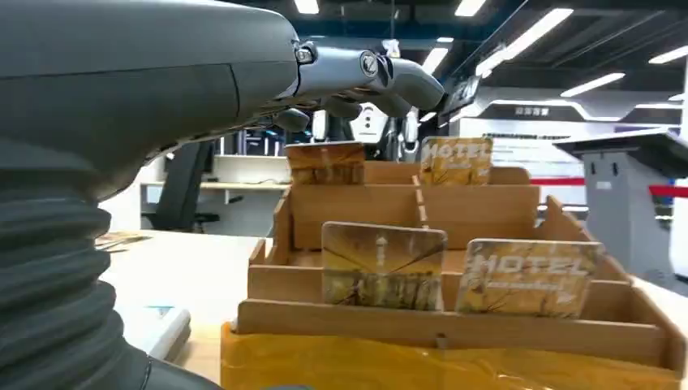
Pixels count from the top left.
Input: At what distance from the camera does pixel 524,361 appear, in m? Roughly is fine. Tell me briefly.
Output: The range from the camera to pixel 524,361 is 0.15 meters.
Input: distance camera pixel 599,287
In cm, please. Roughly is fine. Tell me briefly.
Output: Relative to the camera, pixel 599,287 sits at a depth of 17 centimeters.
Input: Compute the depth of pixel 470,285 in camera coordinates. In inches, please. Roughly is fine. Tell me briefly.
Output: From the lens, pixel 470,285 is about 6 inches away.
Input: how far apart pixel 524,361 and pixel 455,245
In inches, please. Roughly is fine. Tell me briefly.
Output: The segment joining pixel 524,361 and pixel 455,245 has a length of 5 inches.
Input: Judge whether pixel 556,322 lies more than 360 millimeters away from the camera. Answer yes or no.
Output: No.
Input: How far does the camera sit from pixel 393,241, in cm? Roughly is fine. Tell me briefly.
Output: The distance from the camera to pixel 393,241 is 15 centimeters.
